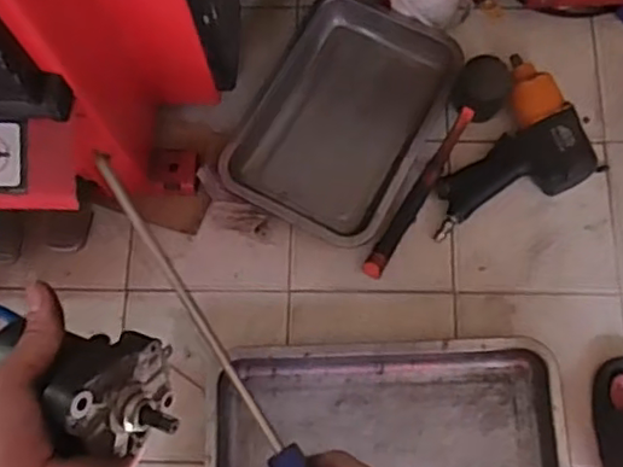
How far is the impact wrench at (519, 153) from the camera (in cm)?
91.1
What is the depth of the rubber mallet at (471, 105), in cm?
88.8
